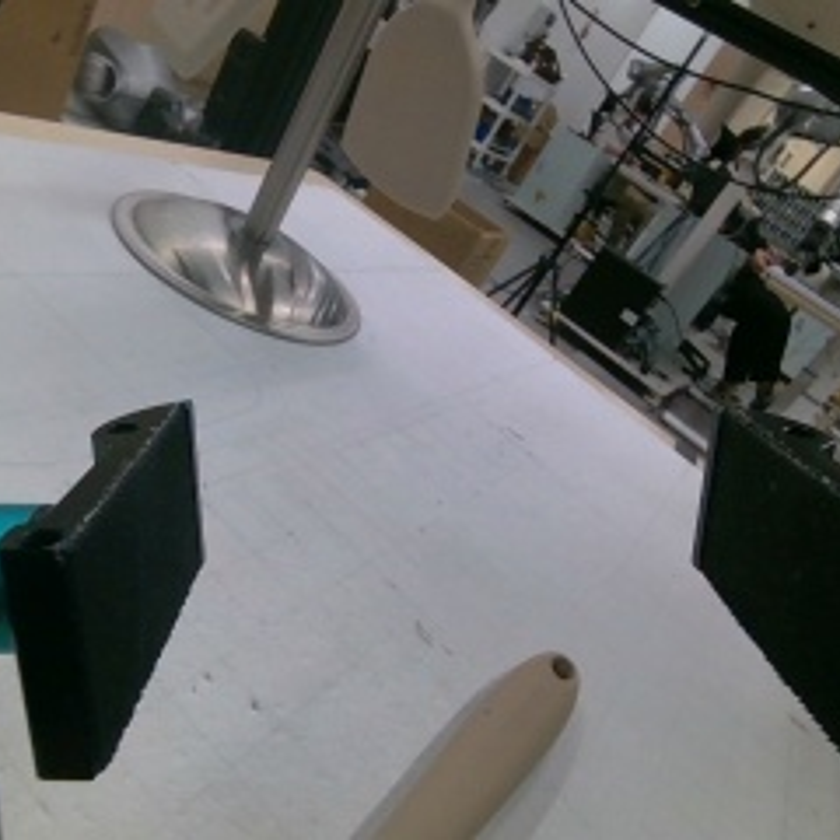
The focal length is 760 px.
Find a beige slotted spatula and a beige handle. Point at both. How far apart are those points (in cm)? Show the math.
Beige slotted spatula: at (418, 106), depth ≈ 36.9 cm
Beige handle: at (453, 792), depth ≈ 19.0 cm
Difference in the image plane ≈ 24.6 cm
Depth difference = 36.9 − 19.0 = 17.9 cm
Total distance = √(difference in the image plane² + depth difference²) = √(24.6² + 17.9²) = 30.4 cm
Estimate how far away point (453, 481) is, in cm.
35.2
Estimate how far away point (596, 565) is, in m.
0.36
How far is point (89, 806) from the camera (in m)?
0.16
